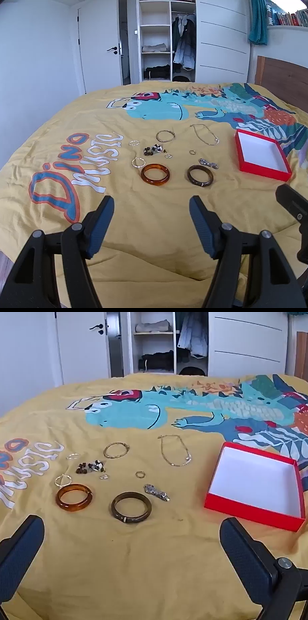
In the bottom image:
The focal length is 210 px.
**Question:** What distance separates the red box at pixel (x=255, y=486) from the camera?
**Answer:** It's about 16.6 inches away.

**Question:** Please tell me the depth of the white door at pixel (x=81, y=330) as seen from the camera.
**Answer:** Somewhere near 69.2 inches.

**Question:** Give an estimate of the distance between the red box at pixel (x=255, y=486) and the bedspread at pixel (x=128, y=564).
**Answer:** roughly 12.4 inches

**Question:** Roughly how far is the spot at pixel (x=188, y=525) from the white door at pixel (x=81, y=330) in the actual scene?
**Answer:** Straight line: 88.4 inches.

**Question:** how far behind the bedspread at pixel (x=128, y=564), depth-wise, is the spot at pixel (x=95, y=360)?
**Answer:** The spot at pixel (x=95, y=360) sits 63.2 inches further back.

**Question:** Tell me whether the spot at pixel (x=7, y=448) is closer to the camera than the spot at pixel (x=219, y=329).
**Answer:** Yes.

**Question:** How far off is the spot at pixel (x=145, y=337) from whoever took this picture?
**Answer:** It's 69.0 inches away.

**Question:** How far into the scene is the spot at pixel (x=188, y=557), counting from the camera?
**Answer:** It's 11.4 inches away.

